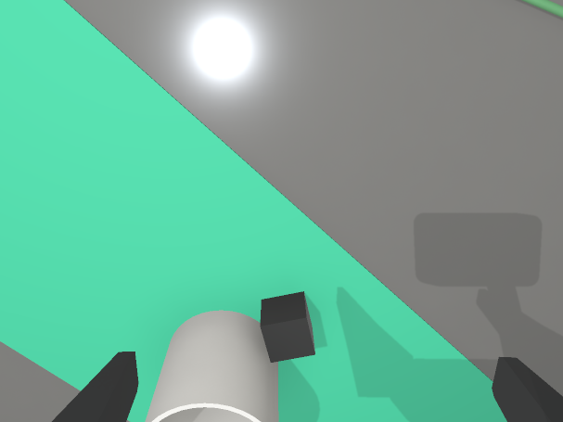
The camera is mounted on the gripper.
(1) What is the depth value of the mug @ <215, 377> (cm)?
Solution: around 27.5 centimetres
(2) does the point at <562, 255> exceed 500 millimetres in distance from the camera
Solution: no
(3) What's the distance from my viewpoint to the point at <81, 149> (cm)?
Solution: around 28.9 centimetres
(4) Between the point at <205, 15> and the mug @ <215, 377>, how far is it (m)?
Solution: around 0.207 metres
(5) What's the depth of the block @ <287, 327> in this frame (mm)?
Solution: around 305 millimetres
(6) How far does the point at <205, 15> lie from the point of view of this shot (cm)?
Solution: around 26.1 centimetres
